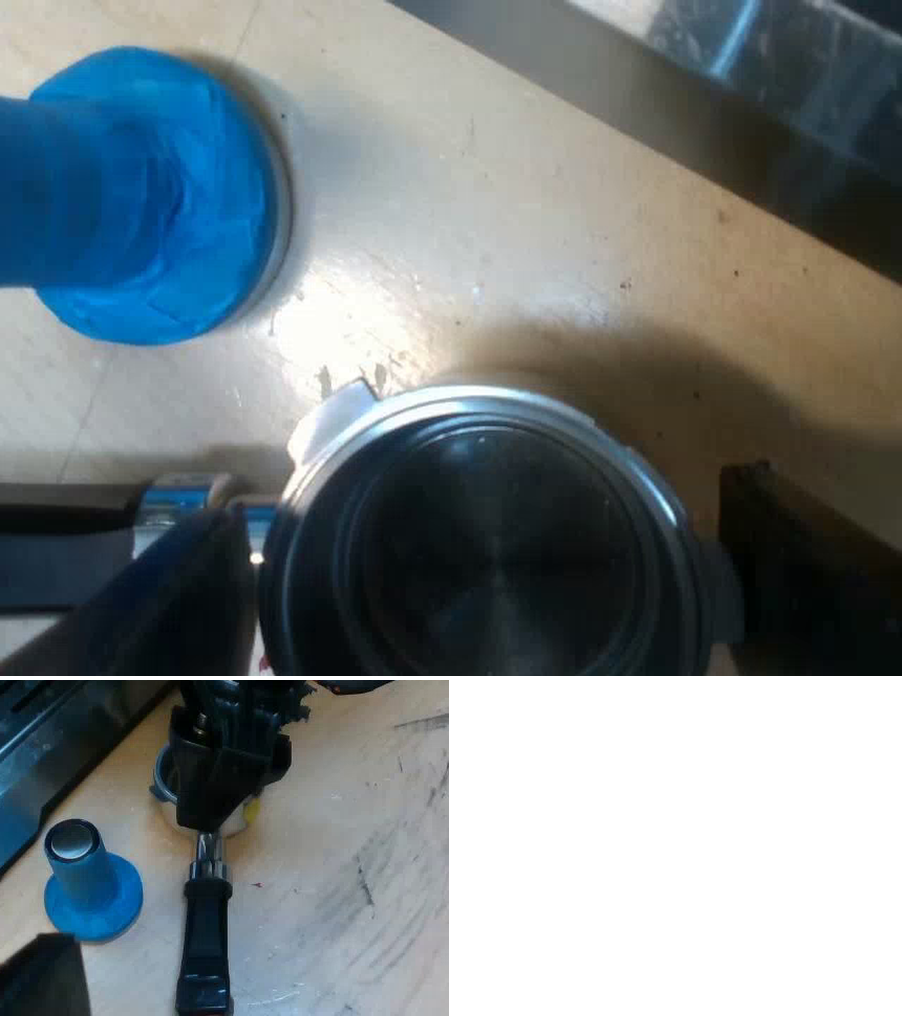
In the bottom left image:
* **breadth of the blue tamper seen at (90, 878) (millimetres):** 48
* **3D distance between the espresso machine seen at (3, 720) and the desk seen at (424, 773) (millimetres):** 248
* **nearest to cam (the desk seen at (424, 773)|the blue tamper seen at (90, 878)):** blue tamper
